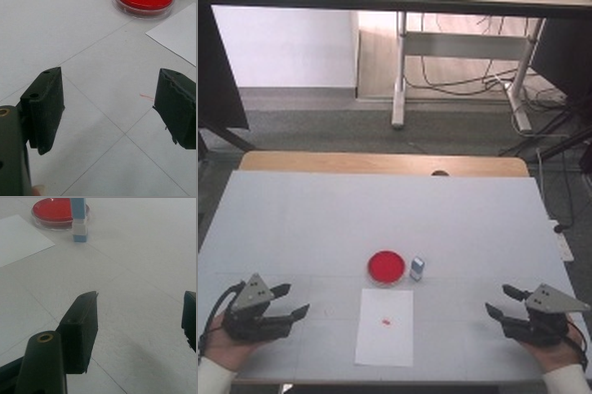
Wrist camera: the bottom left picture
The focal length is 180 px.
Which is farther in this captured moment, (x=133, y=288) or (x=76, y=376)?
(x=133, y=288)

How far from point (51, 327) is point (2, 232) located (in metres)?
0.171

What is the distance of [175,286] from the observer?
0.176 m

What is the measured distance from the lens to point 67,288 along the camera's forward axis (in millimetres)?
181

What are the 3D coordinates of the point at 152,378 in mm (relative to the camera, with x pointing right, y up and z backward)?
(37, -57, -120)

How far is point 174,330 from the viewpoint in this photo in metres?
0.143

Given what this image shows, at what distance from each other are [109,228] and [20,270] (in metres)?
0.132

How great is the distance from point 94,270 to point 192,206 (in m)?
0.245

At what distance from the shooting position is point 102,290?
17.7 centimetres

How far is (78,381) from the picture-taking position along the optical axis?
12.3 centimetres

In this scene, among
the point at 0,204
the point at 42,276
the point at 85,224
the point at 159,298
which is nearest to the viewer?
the point at 159,298

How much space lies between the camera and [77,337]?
0.238ft

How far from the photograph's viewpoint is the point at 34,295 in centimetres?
17.6

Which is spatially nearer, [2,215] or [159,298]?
[159,298]

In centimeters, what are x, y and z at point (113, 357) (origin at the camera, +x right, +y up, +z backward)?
(1.2, -4.5, -13.2)

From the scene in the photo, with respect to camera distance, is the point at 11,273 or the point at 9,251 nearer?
the point at 11,273

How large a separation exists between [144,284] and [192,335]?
3.99 inches

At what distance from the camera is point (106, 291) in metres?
0.176

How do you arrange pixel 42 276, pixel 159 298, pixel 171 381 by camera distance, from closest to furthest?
1. pixel 171 381
2. pixel 159 298
3. pixel 42 276

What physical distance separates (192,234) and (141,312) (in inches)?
6.46

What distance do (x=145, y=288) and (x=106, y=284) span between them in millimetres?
39

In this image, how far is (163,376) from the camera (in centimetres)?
12.0

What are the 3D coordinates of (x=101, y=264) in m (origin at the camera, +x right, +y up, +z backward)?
(0.005, 0.035, -0.203)
